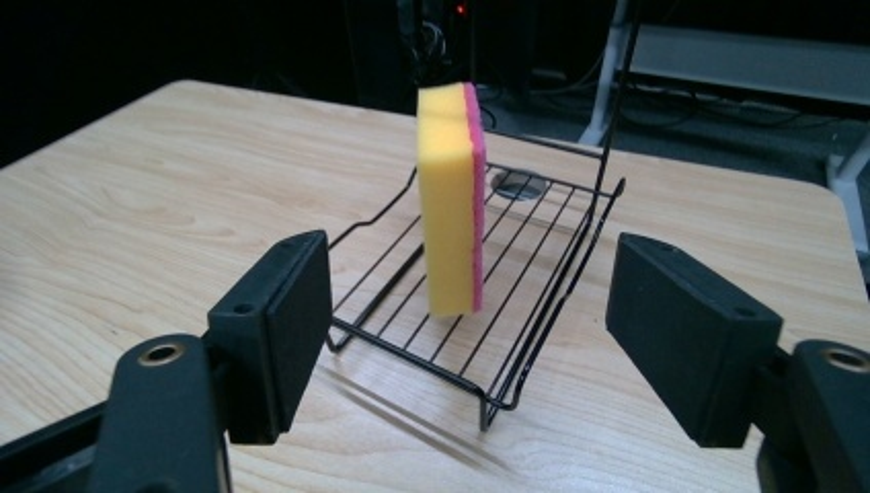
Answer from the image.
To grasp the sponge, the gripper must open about 28 mm.
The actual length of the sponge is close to 125 mm.
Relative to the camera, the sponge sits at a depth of 190 mm.
